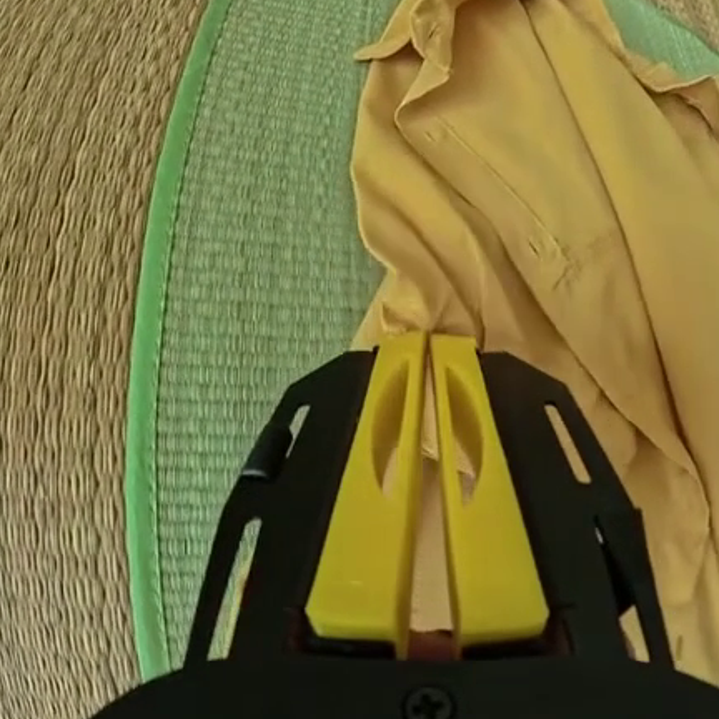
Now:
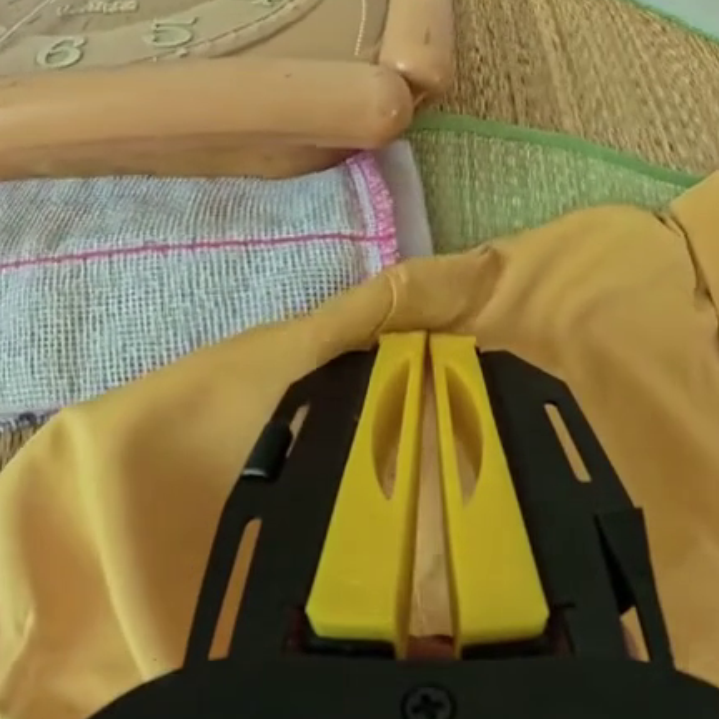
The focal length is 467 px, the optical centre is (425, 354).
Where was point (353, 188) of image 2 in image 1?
out of view
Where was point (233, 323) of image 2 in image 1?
out of view
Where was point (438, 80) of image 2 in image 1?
out of view
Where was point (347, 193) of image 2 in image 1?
out of view
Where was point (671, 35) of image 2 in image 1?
out of view
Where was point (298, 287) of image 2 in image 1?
out of view
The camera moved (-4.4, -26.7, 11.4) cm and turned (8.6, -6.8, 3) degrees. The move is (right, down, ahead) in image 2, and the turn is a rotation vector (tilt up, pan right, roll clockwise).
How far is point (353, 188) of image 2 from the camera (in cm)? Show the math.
Match in image 1: out of view, so can't triangulate
Estimated depth ≈ 22.5 cm
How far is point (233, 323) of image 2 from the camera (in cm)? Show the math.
Match in image 1: out of view, so can't triangulate
Estimated depth ≈ 18.5 cm
